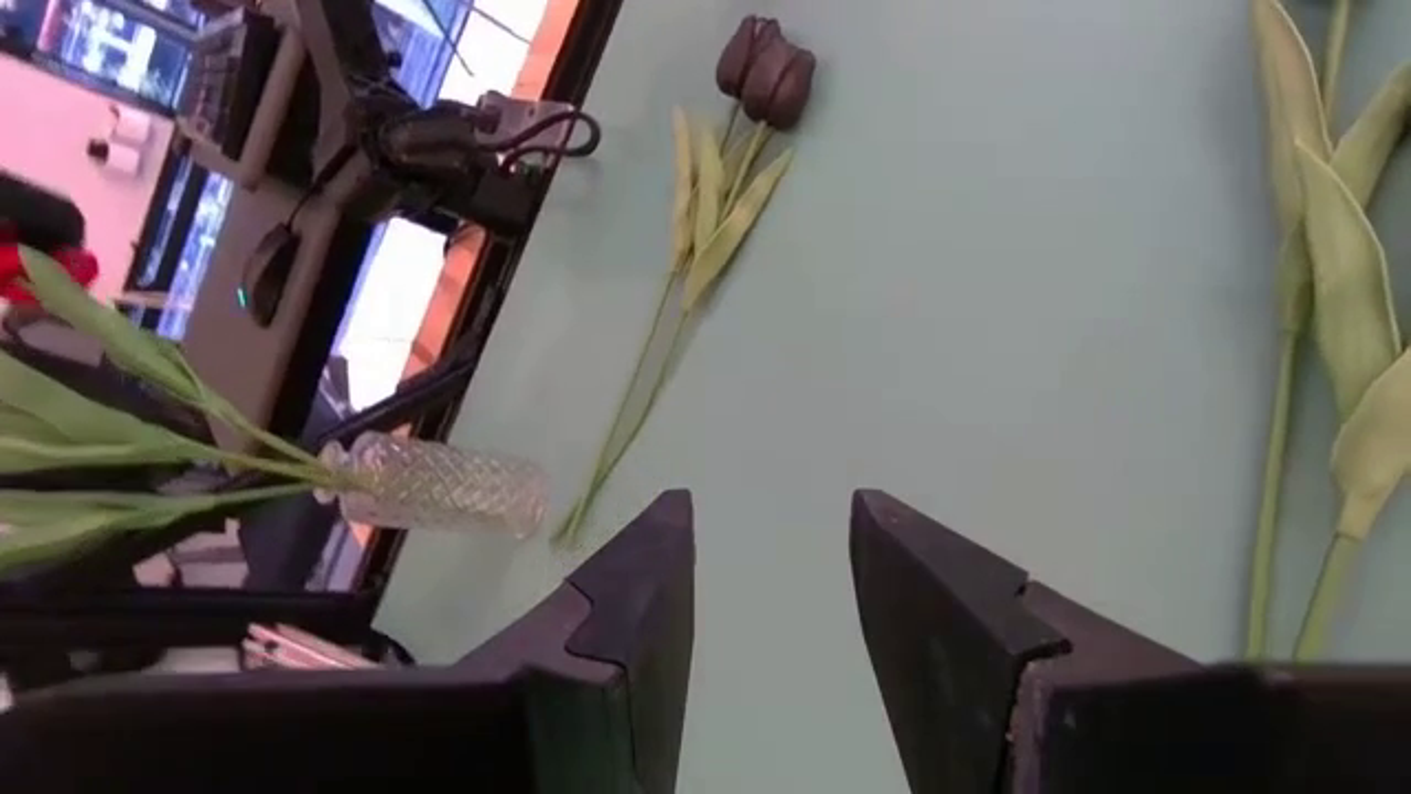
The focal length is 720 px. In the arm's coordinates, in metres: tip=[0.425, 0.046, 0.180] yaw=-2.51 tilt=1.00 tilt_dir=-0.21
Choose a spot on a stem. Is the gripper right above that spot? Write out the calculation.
Stem: at (1266, 532)
Going straight down, the gripper lands at: (1158, 581)
Error right in the picture: about 0.032 m
Error up in the picture: about 0.013 m
Picture right, in the arm's axes = (cos(yaw), sin(yaw)) = (cos(-2.51), sin(-2.51)) = (-0.807, -0.590)
Picture up, in the arm's axes = (-sin(yaw), cos(yaw)) = (0.590, -0.807)
Move = error right * picture right + error up * picture up = 0.032 * (-0.807, -0.590) + 0.013 * (0.590, -0.807) = (-0.018, -0.029) m
Goal = tip + move = (0.425, 0.046) + (-0.018, -0.029) = (0.407, 0.017) m
Length of the move = sqrt((-0.018)^2 + (-0.029)^2) = 0.034 m
Lined up (within 0.02 m)? 0.034 >= 0.02, so no
